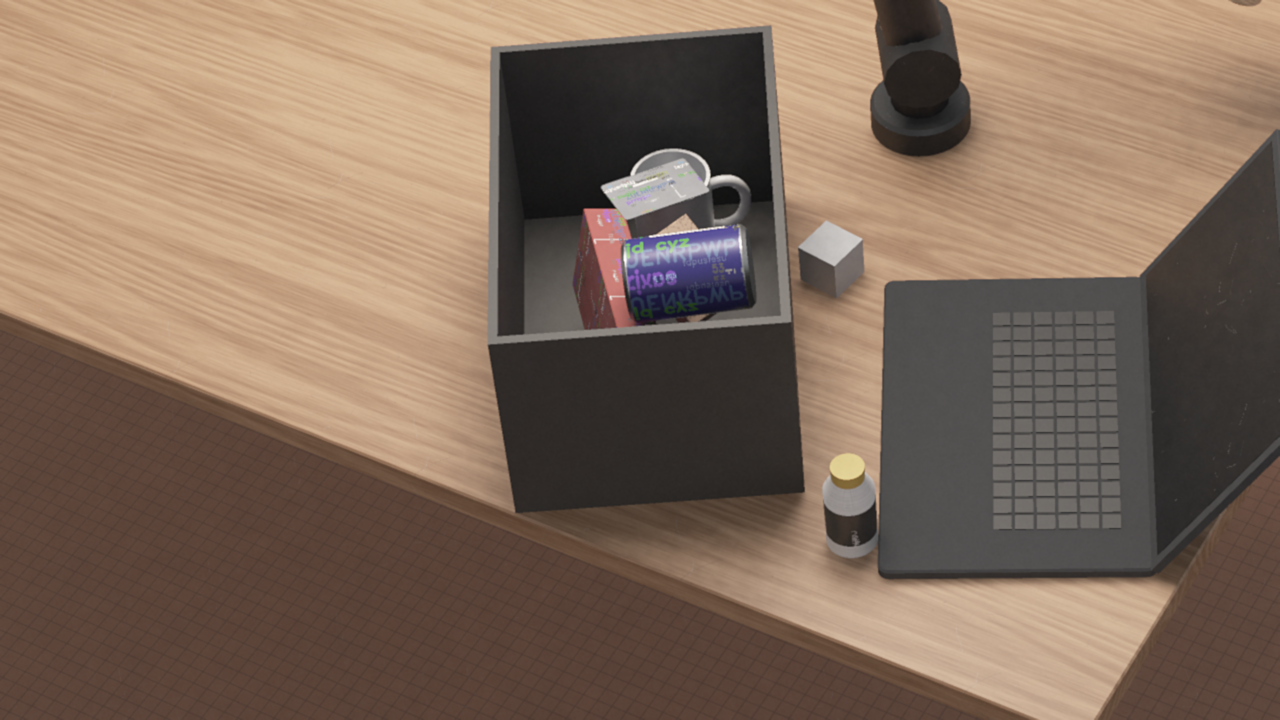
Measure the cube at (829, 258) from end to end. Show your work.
Physical span ≈ 6.4 cm
Edge pixels: (802, 244), (860, 274)
Span in the image = √((860 − 802)² + (274 − 244)²) = 65 px
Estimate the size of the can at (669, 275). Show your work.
Physical span ≈ 11.3 cm
Edge pixels: (623, 282), (753, 265)
Span in the image = √((753 − 623)² + (282 − 265)²) = 131 px
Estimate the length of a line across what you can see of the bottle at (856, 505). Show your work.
Physical span ≈ 4.4 cm
Edge pixels: (824, 507), (875, 504)
Span in the image = √((875 − 824)² + (507 − 504)²) = 51 px
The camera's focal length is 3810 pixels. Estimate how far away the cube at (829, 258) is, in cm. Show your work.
Depth = focal length × physical span / span in the image = 3810 × 6.4 / 65 = 375.1 cm
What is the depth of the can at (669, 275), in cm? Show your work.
Depth = focal length × physical span / span in the image = 3810 × 11.3 / 131 = 328.6 cm
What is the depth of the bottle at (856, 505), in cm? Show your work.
Depth = focal length × physical span / span in the image = 3810 × 4.4 / 51 = 328.7 cm
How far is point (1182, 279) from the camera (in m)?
3.449
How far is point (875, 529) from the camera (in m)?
3.339
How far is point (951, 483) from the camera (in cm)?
338.0
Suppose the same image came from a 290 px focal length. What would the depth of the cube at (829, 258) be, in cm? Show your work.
Depth = focal length × physical span / span in the image = 290 × 6.4 / 65 = 28.6 cm
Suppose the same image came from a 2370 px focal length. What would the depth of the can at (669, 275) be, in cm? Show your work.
Depth = focal length × physical span / span in the image = 2370 × 11.3 / 131 = 204.4 cm
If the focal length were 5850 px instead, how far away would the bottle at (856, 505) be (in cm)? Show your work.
Depth = focal length × physical span / span in the image = 5850 × 4.4 / 51 = 504.7 cm
